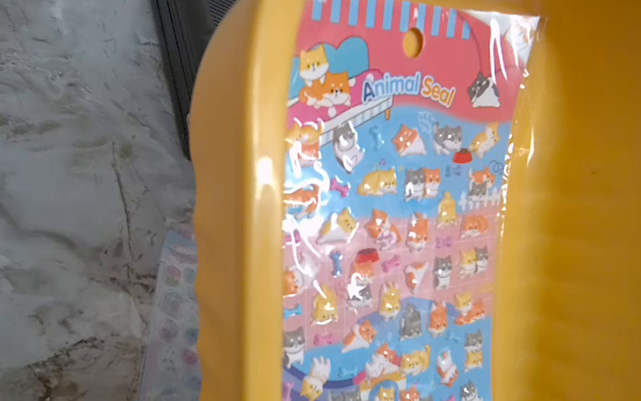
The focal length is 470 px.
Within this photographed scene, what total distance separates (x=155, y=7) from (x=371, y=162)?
0.361 m

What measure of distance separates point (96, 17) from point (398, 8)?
1.034 feet

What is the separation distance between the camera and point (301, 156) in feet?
0.411

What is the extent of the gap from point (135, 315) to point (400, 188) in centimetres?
17.4

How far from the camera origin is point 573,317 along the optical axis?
0.172m

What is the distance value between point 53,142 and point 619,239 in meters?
0.287

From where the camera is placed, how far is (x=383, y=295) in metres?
0.141

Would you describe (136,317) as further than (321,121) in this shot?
Yes

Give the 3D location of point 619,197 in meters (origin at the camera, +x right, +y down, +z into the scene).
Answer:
(0.094, 0.001, 0.163)

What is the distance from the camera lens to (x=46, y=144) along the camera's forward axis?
272mm

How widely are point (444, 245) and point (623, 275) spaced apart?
0.196ft

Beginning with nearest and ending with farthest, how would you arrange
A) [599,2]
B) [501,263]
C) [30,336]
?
[599,2] → [501,263] → [30,336]

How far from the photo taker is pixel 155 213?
295mm

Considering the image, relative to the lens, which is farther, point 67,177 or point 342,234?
point 67,177

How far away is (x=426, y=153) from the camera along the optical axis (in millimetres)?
148

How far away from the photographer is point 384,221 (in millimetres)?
141

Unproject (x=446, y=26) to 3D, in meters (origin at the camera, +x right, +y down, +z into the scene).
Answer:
(0.035, -0.046, 0.148)

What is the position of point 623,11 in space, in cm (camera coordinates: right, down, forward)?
(8.5, -4.9, 15.3)

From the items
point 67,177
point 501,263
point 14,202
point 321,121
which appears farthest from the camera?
point 67,177

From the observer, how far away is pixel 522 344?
18.0 cm

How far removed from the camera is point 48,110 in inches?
11.30

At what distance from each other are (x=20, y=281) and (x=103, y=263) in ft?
0.147

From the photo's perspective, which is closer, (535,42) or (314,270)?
(314,270)
